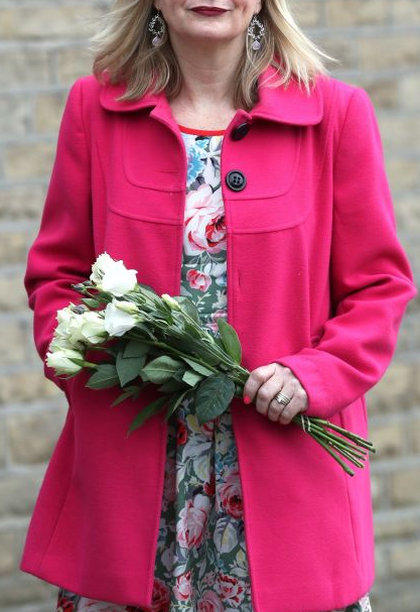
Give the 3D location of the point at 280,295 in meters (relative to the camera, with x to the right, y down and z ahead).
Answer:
(0.13, -0.02, 6.20)

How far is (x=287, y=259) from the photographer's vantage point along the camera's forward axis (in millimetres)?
6205

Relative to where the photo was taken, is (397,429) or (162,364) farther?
(397,429)

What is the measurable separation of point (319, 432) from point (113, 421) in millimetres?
413

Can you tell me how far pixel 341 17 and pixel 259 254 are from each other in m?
5.27

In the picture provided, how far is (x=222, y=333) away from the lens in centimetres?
603

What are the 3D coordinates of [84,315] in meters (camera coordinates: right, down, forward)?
(-0.23, 0.02, 5.98)

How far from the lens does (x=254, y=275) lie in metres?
6.16

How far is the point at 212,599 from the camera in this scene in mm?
6370

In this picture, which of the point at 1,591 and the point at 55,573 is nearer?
the point at 55,573

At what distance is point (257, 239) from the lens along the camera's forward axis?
6156 mm

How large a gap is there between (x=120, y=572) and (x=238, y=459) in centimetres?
31

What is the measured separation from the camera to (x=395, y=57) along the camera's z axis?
11519 millimetres

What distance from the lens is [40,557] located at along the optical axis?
6.47 meters

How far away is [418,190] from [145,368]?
5786 mm

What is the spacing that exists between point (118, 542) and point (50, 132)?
4365 millimetres

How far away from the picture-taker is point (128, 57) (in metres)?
6.47

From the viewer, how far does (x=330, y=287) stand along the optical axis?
647cm

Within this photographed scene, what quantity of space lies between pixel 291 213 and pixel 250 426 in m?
0.41

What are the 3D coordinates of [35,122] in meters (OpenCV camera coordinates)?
(-0.55, -0.58, 10.42)

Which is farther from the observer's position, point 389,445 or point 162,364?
point 389,445
